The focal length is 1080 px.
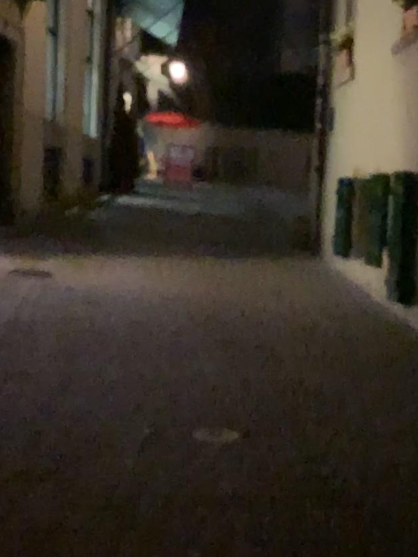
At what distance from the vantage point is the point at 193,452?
14.0 feet

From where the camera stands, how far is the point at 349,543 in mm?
3377

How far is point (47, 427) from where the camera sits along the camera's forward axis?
454cm

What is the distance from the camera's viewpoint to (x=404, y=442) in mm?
4529
